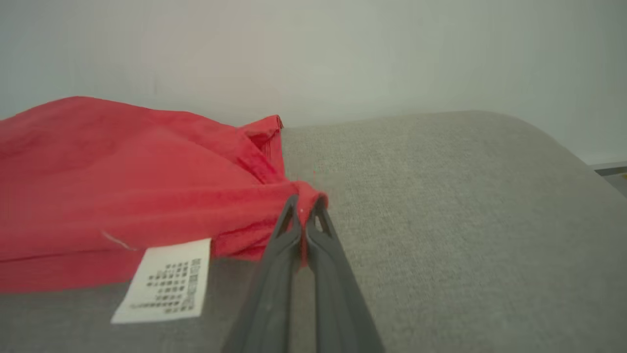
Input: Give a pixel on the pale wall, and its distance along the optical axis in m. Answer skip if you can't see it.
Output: x=343, y=49, 0.337m
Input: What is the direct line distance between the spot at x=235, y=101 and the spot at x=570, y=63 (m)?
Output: 0.566m
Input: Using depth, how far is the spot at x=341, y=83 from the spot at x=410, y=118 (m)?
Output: 0.144m
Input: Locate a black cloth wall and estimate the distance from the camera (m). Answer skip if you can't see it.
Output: skip
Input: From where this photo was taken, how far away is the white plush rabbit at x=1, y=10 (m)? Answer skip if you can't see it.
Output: skip
